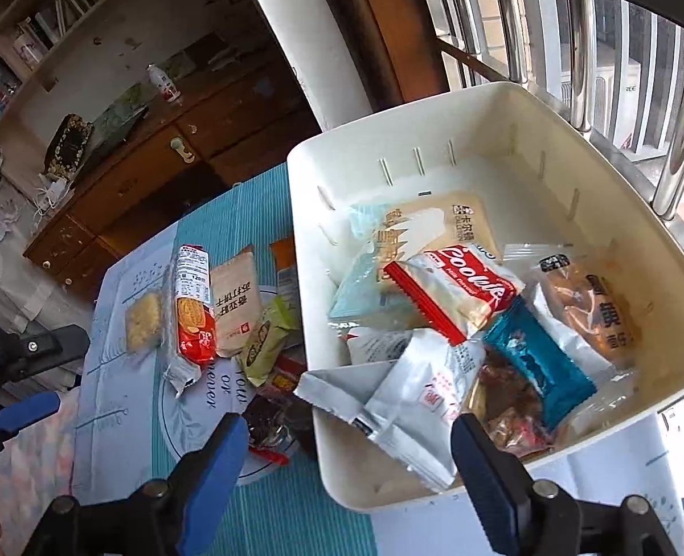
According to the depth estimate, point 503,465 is 0.074 m from the camera.
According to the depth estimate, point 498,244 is 0.288 m from the camera.
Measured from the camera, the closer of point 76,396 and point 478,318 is point 478,318.
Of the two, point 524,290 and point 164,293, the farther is point 164,293.
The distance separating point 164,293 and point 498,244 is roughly 0.352 m.
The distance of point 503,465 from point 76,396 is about 0.888 m.
